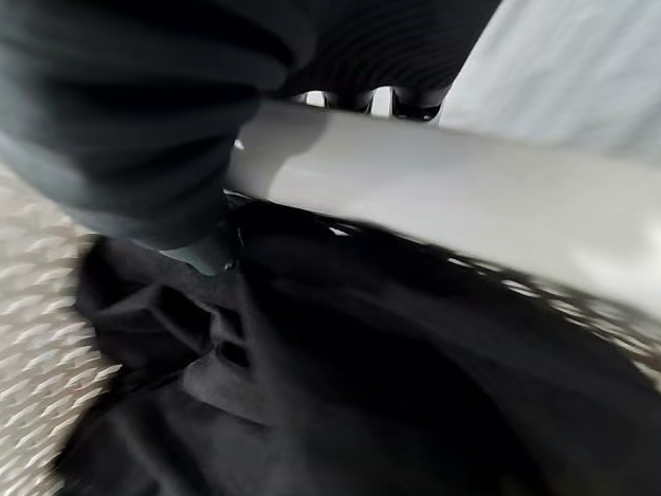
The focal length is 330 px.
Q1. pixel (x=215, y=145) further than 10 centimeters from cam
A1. Nope.

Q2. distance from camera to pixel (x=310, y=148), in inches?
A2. 3.2 inches.

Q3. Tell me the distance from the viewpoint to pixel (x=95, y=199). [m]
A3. 0.060 meters.

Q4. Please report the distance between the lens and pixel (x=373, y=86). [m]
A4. 0.082 meters.

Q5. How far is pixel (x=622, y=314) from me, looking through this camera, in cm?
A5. 7.0 centimeters.

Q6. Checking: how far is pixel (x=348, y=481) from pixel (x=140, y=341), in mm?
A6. 133 millimeters.

